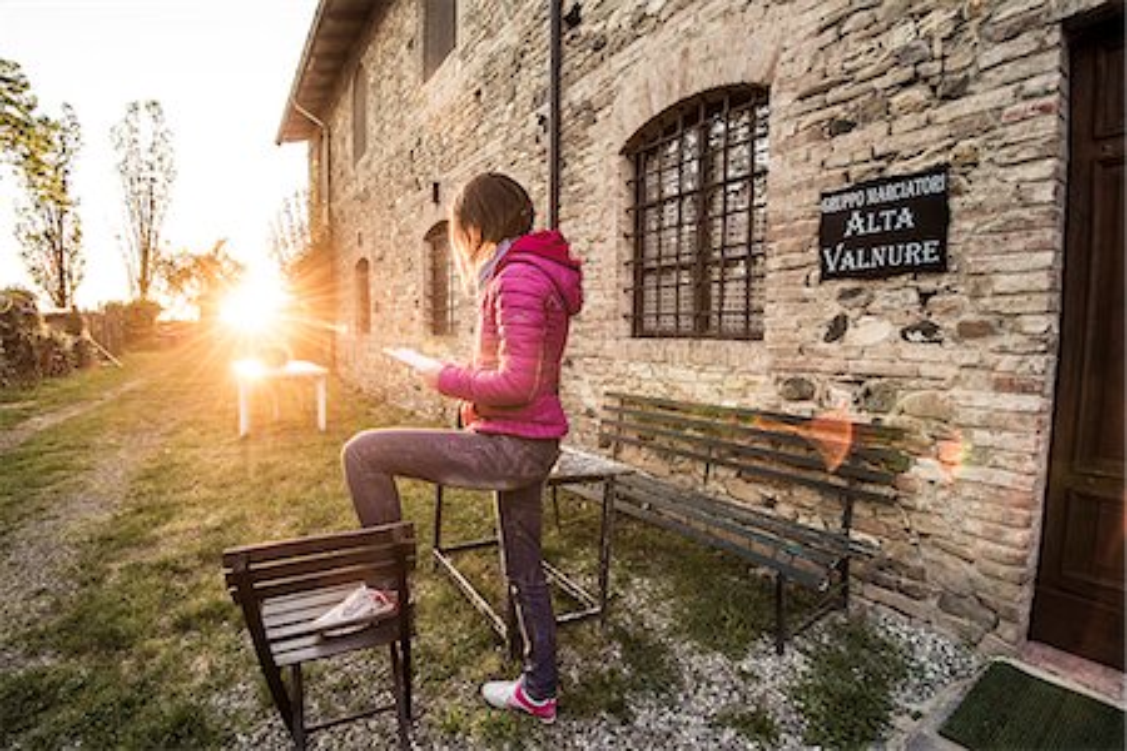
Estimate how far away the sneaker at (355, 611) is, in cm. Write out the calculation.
Opposite edges: (321, 636), (390, 591)
Physical size parallel to the image plane ≈ 27.2 cm
Apparent size = √((390 - 321)² + (636 - 591)²) = 82 px
Focal length ≈ 570 px
Depth = focal length · physical size / apparent size = 570 · 27.2 / 82 = 189.1 cm
